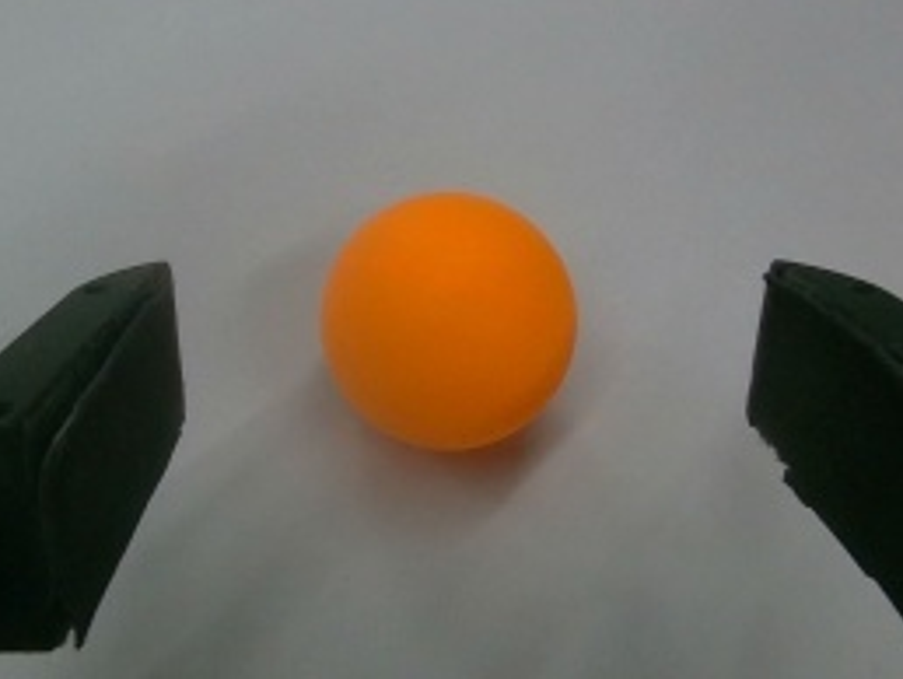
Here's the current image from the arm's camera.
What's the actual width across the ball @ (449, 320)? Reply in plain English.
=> Approximately 0.037m.
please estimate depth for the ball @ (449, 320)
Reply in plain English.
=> It's roughly 0.105m from the lens.
